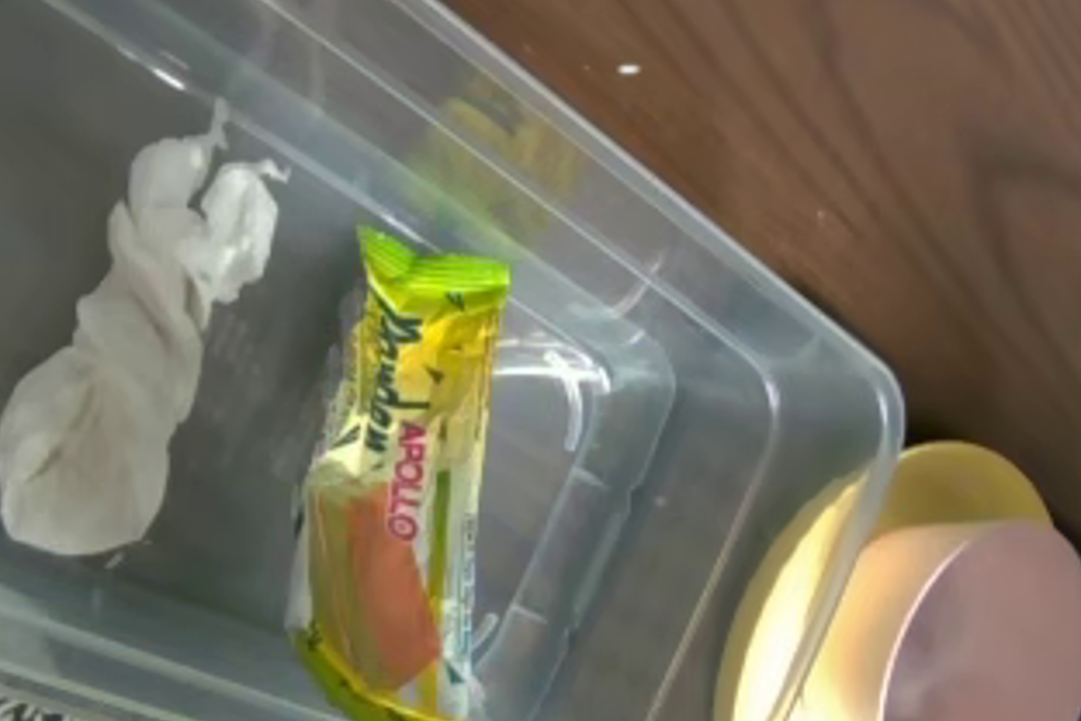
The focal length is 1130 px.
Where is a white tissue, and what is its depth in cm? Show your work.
Pixel: (102, 400)
Edge pixels: (43, 547), (222, 137)
Size in the image = sqrt((222 - 43)^2 + (547 - 137)^2) = 447 px
Physical size ≈ 10.1 cm
Distance = focal length * physical size / size in the image = 1130 * 10.1 / 447 = 25.5 cm
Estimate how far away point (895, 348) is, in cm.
41.6
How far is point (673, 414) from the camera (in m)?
0.351
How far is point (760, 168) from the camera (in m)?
0.370
